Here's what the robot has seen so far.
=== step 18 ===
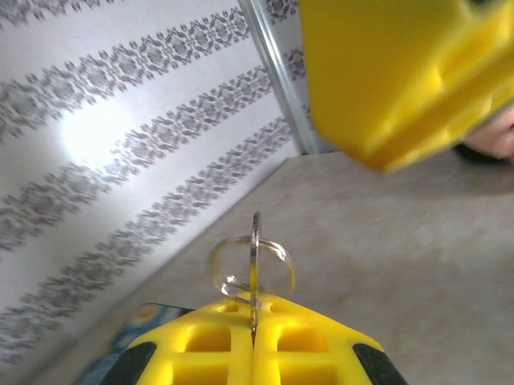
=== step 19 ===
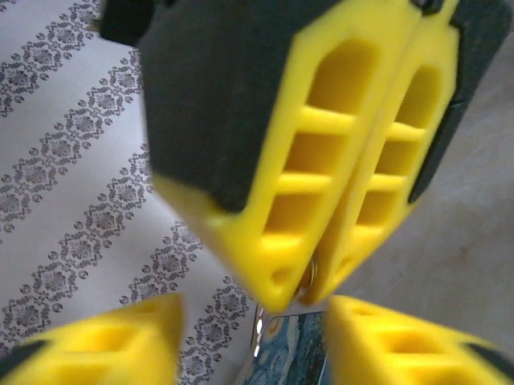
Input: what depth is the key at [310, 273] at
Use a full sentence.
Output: The key at [310, 273] sits 0.068 m from the camera.
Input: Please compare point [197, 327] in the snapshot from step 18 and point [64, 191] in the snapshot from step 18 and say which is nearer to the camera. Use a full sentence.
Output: Depth-wise, of point [197, 327] in the snapshot from step 18 and point [64, 191] in the snapshot from step 18, the nearer is point [197, 327] in the snapshot from step 18.
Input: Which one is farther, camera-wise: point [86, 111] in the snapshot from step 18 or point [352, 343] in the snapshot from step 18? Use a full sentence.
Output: Of the two, point [86, 111] in the snapshot from step 18 and point [352, 343] in the snapshot from step 18, the farther is point [86, 111] in the snapshot from step 18.
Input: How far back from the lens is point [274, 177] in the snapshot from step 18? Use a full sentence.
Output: Seen from the camera, point [274, 177] in the snapshot from step 18 lies at a depth of 0.746 m.
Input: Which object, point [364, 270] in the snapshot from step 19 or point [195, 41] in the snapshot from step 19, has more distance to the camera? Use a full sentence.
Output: Depth comparison of point [364, 270] in the snapshot from step 19 and point [195, 41] in the snapshot from step 19: the farther is point [364, 270] in the snapshot from step 19.
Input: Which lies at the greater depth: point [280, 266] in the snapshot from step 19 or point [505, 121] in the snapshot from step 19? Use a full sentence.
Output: Seen from the camera, of point [280, 266] in the snapshot from step 19 and point [505, 121] in the snapshot from step 19 the further one is point [505, 121] in the snapshot from step 19.
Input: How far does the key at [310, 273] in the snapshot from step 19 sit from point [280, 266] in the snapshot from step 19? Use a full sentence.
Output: In the real scene, point [280, 266] in the snapshot from step 19 and the key at [310, 273] in the snapshot from step 19 are separated by 0.012 m, point to point.
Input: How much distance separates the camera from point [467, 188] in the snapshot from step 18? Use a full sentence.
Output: The range from the camera to point [467, 188] in the snapshot from step 18 is 0.420 m.
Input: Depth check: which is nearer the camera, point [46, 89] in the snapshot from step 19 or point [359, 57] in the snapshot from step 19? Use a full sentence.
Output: Of point [46, 89] in the snapshot from step 19 and point [359, 57] in the snapshot from step 19, nearest the camera position is point [359, 57] in the snapshot from step 19.
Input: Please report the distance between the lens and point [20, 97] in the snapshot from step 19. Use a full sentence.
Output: Point [20, 97] in the snapshot from step 19 appears at a camera distance of 0.544 m.
